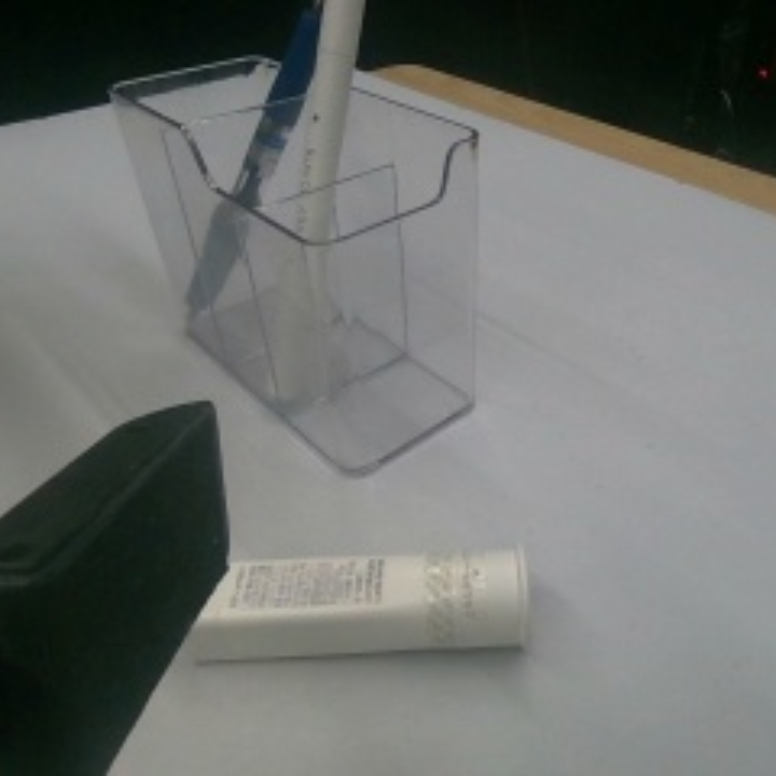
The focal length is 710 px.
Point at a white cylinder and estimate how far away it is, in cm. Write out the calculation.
Position in the image: (308, 606)
Opposite edges: (354, 556), (359, 649)
Size in pixels = sqrt((359 - 354)^2 + (649 - 556)^2) = 93 px
Physical size ≈ 2.3 cm
Distance = focal length * physical size / size in pixels = 710 * 2.3 / 93 = 17.6 cm
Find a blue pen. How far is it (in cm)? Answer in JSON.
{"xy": [221, 247], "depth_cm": 22.6}
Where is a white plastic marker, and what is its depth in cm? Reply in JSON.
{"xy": [308, 305], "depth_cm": 19.6}
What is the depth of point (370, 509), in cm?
22.6
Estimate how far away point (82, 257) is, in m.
0.362
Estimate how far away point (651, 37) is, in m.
1.548
